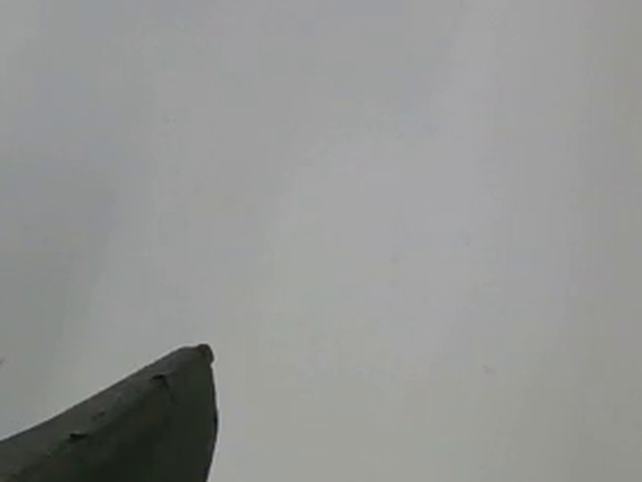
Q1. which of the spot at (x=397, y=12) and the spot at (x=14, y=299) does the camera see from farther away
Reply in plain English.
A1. The spot at (x=397, y=12) is the farther one.

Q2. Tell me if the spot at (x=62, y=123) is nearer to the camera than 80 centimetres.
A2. Yes.

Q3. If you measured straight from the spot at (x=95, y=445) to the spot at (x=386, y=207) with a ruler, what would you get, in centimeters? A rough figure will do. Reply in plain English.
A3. Roughly 28 centimetres in a straight line.

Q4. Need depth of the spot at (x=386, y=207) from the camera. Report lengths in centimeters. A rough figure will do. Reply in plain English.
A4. The depth is 39 centimetres.

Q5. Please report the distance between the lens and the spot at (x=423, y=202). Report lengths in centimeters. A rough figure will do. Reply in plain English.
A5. Roughly 39 centimetres.

